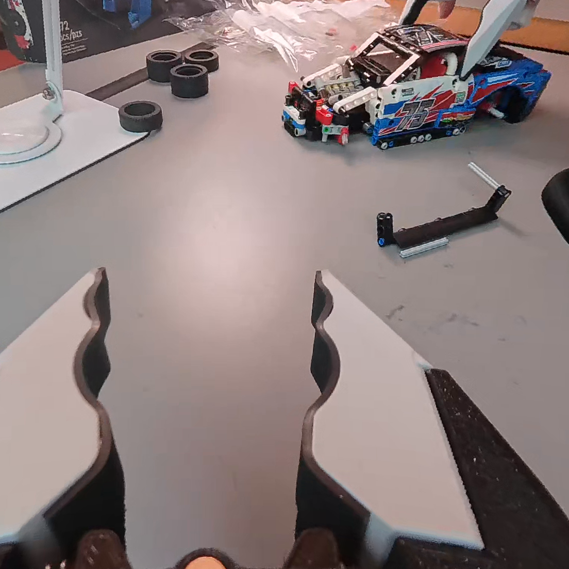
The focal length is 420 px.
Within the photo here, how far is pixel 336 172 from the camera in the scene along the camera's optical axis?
38.5 centimetres

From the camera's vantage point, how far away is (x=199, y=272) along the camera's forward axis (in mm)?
278

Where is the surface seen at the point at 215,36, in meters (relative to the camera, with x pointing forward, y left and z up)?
(0.603, 0.105, 0.345)

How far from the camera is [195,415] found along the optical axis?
20.4 centimetres

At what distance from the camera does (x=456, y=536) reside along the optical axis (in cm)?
6.3

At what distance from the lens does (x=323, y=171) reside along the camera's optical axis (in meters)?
0.386

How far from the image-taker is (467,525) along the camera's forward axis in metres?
0.065

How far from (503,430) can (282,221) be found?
0.196m

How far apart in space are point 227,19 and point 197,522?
666 millimetres

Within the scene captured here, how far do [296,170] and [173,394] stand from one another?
0.243 metres

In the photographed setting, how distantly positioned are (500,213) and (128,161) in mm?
315

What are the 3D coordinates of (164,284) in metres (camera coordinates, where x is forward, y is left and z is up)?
(0.268, 0.083, 0.000)

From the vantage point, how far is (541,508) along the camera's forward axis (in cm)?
6.9

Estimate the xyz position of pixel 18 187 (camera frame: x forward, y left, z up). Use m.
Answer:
(0.326, 0.226, 0.082)

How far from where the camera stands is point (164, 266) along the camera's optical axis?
28.0 cm

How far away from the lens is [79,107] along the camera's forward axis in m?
0.437
